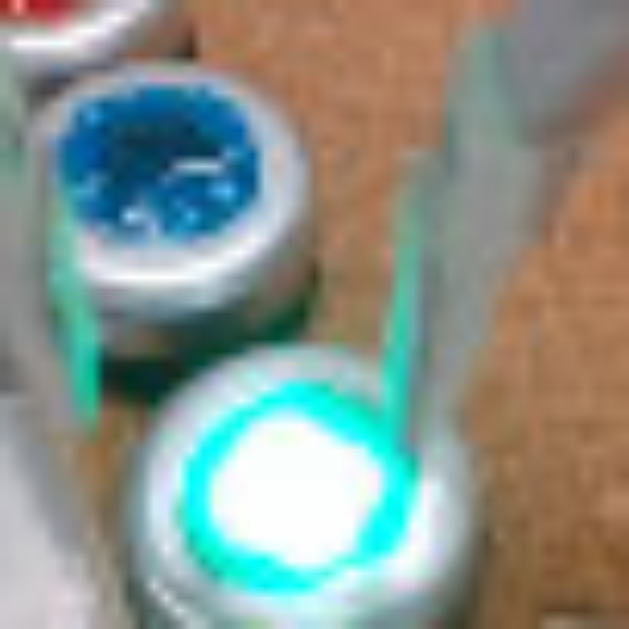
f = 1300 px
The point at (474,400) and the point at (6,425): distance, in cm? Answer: Roughly 54.1 centimetres.
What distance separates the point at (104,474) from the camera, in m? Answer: 0.276 metres or so.
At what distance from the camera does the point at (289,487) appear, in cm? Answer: The camera is 23.2 centimetres from the point at (289,487).
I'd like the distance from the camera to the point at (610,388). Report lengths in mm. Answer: About 290 millimetres.
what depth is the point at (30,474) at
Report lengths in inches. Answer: Roughly 30.0 inches from the viewpoint.
